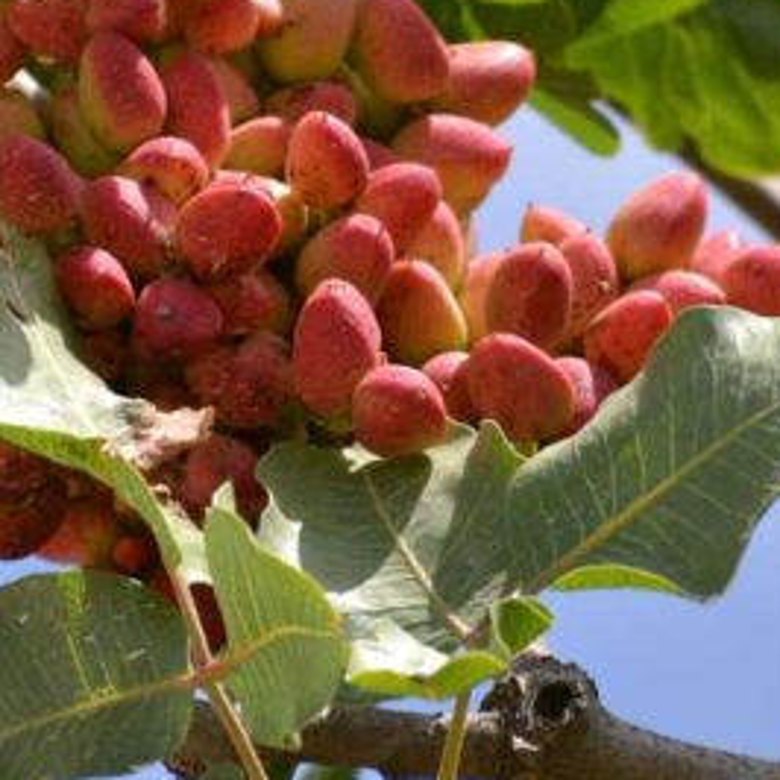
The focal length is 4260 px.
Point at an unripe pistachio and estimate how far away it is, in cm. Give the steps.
Position in the image: (332, 347)
Edge pixels: (321, 414), (344, 282)
Size in pixels = sqrt((344 - 321)^2 + (414 - 282)^2) = 134 px
Physical size: about 2.0 cm
Depth = focal length * physical size / size in pixels = 4260 * 2.0 / 134 = 63.6 cm
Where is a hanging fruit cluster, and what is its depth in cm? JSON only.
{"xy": [233, 153], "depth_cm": 68.4}
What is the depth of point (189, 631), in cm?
64.2
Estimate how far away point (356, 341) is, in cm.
64.8
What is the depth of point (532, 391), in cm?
65.3
